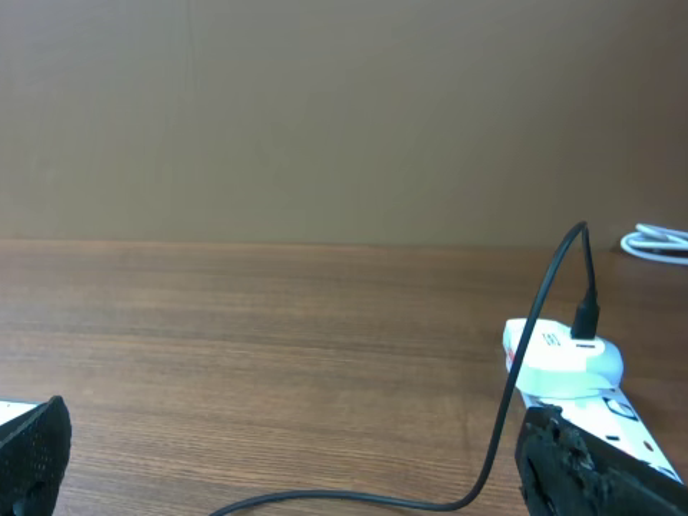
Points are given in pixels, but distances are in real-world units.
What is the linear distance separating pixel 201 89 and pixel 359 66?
197 mm

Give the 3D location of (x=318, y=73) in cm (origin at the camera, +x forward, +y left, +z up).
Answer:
(55.6, 3.1, 22.1)

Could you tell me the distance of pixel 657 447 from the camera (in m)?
0.31

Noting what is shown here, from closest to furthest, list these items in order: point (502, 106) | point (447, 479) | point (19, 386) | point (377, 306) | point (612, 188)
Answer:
point (447, 479)
point (19, 386)
point (377, 306)
point (502, 106)
point (612, 188)

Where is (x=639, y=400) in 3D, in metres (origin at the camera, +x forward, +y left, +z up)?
(0.381, -0.226, -0.110)

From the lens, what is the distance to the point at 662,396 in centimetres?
38.8

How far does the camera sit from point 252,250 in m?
0.64

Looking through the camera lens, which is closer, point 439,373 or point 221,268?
point 439,373

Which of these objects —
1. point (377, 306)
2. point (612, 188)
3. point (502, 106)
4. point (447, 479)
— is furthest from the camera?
point (612, 188)

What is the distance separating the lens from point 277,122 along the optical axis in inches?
22.98

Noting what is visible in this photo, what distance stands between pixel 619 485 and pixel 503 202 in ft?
1.92

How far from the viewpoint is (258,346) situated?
0.43 meters

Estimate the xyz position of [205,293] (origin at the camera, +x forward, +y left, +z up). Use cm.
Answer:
(52.5, 16.1, -4.1)

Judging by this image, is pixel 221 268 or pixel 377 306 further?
pixel 221 268

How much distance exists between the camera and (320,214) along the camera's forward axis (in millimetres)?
637

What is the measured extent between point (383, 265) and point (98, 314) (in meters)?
0.34

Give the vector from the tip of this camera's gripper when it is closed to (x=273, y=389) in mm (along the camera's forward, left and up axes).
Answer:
(287, 49, -74)

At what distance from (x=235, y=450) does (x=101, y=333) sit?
8.59 inches

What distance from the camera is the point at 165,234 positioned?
2.160 feet

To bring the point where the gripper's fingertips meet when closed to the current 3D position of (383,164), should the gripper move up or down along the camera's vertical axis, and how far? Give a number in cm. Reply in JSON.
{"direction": "up", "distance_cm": 15.5}

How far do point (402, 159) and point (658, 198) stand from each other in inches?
12.54

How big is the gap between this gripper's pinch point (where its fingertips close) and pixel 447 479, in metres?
0.25

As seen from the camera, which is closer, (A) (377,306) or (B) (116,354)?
(B) (116,354)

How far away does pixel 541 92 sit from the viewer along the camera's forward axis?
1.842ft

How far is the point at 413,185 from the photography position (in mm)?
616

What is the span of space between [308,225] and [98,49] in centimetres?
34.9

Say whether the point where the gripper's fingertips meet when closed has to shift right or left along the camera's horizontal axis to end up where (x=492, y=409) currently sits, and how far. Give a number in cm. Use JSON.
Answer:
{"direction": "right", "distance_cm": 12.2}
